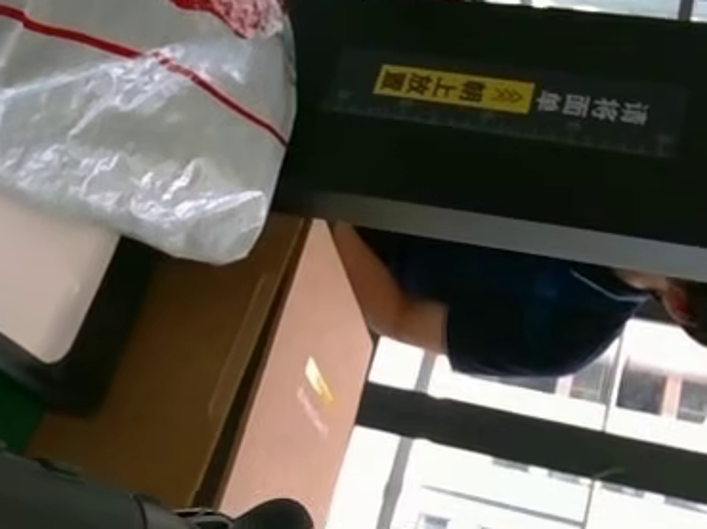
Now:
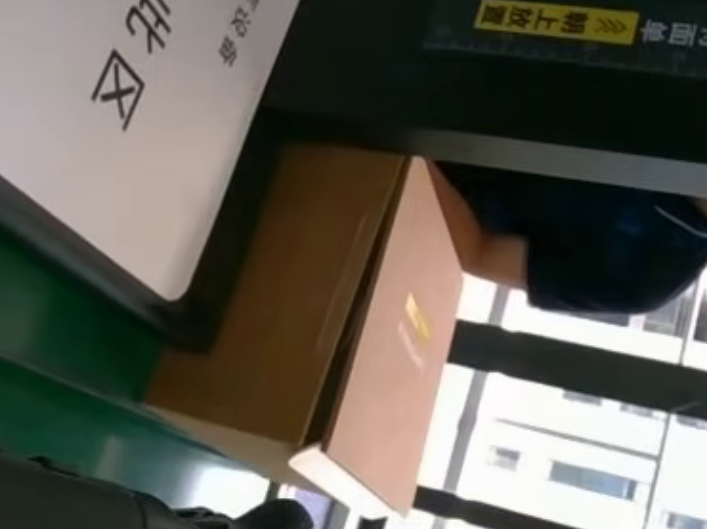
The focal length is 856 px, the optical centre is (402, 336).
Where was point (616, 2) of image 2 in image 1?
[512, 73]
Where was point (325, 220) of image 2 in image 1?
[222, 283]
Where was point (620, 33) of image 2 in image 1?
[516, 102]
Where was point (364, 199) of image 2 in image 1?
[262, 262]
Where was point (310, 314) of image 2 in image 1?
[203, 380]
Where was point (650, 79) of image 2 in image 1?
[546, 148]
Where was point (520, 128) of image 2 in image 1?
[418, 194]
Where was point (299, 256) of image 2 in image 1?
[193, 320]
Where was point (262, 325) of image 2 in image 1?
[152, 391]
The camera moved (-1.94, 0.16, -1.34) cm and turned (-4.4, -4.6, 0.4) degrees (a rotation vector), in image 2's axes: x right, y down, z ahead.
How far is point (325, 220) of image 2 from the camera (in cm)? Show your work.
Match in image 1: (222, 283)
Lens distortion: small
Without the rotation = (222, 283) rotated by (4.4, 4.6, -0.4) degrees = (291, 219)
Parallax in x = 291 - 325 = -34 px
Pixels from centre = 291 - 402 = -111 px
Depth = (focal length * move right - pixels from centre * move ahead) / parallax = (856 * (-1.94) - (-111) * (-1.34)) / (-34) = (-1660.64 - 148.74) / (-34) = -1809.38 / (-34) = 53.2 cm
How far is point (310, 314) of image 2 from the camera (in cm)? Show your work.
Match in image 1: (203, 380)
Lens distortion: small
Without the rotation = (203, 380) rotated by (4.4, 4.6, -0.4) degrees = (275, 315)
Parallax in x = 275 - 310 = -35 px
Pixels from centre = 275 - 402 = -127 px
Depth = (focal length * move right - pixels from centre * move ahead) / parallax = (856 * (-1.94) - (-127) * (-1.34)) / (-35) = (-1660.64 - 170.18) / (-35) = -1830.82 / (-35) = 52.3 cm
